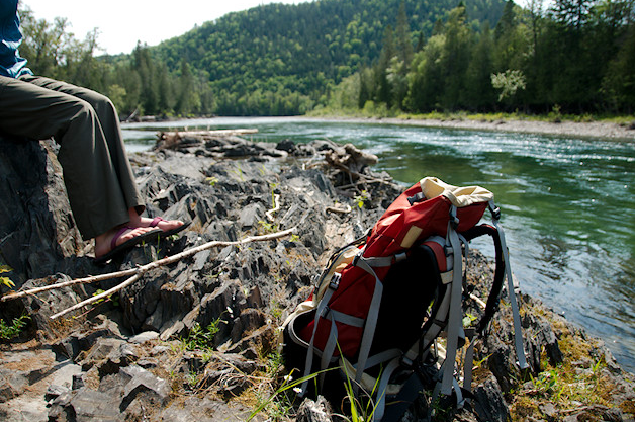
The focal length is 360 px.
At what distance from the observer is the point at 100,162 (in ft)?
9.32

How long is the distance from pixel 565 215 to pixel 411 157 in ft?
32.5

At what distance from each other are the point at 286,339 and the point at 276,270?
1241mm

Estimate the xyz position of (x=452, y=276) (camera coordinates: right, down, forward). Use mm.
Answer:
(676, 329, 1800)

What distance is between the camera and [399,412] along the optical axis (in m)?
1.86

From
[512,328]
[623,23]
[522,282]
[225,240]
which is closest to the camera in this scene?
[512,328]

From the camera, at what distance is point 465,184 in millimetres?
11839

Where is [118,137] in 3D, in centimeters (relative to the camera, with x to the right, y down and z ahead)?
(-168, -62, 301)

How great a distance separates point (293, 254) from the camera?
12.5 ft

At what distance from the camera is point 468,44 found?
6335 cm

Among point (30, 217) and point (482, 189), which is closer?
point (482, 189)

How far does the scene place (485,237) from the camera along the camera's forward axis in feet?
24.3

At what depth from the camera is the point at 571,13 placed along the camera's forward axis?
4352 cm

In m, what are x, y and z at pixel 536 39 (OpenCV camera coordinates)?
(28.49, -22.26, 46.73)

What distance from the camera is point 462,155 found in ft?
60.9

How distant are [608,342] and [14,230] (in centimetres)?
585

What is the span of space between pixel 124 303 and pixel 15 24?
246 cm

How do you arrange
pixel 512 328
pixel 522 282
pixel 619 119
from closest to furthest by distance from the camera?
pixel 512 328 → pixel 522 282 → pixel 619 119

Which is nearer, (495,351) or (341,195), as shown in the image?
(495,351)

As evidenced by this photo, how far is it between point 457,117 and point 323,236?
157 ft

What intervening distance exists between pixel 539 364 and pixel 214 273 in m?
2.69

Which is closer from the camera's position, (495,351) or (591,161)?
(495,351)

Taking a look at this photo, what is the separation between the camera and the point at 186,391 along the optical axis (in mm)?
1966
